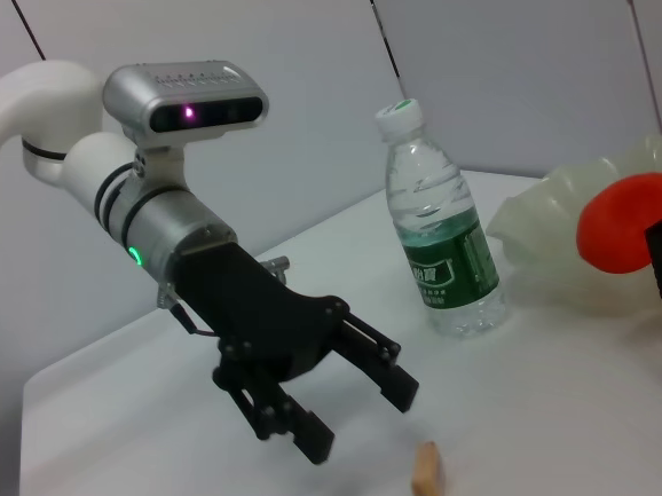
### Please estimate the real-world length of the bottle seen at <428, 195>, taking its longest visible dimension.
About 18.1 cm, I think.

### Tell me how wide the bottle seen at <428, 195> is.
Something like 5.6 cm.

